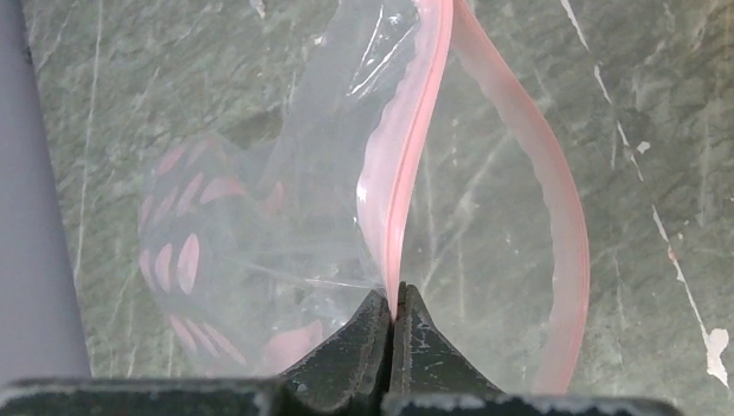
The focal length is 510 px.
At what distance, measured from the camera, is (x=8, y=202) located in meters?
0.528

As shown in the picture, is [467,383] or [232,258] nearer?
[467,383]

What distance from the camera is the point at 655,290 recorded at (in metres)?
0.297

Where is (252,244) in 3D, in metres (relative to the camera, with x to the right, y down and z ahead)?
(-0.088, 0.029, 0.411)

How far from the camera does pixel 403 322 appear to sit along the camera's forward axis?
0.353 feet

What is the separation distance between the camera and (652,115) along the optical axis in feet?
1.017

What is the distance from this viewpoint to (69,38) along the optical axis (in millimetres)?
562

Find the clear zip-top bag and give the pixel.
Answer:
(300, 183)

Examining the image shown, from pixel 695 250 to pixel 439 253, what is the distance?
16.4 centimetres

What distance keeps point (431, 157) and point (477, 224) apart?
0.061 metres

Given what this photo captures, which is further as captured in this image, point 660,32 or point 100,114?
point 100,114

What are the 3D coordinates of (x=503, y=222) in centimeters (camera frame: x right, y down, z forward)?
(9.5, 1.0, 34.4)

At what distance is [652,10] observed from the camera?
31.7cm

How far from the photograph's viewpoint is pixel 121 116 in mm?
517

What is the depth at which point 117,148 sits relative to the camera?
51.4 centimetres

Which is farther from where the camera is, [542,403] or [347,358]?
[347,358]

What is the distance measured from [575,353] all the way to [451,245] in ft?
0.360

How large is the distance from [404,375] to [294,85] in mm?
380
